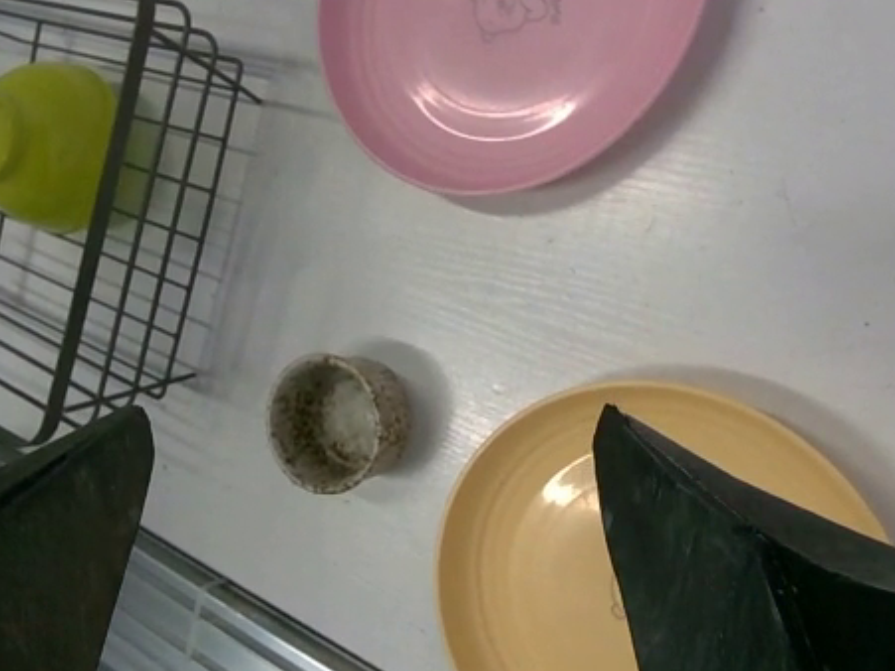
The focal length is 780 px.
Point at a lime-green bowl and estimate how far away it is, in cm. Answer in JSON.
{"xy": [38, 126], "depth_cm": 46.1}
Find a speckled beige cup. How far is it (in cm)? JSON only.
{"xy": [338, 415], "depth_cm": 43.6}
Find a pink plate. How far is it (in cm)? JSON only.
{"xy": [511, 2], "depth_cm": 38.5}
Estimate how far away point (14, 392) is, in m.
0.590
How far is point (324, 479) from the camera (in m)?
0.416
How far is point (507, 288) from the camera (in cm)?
39.2
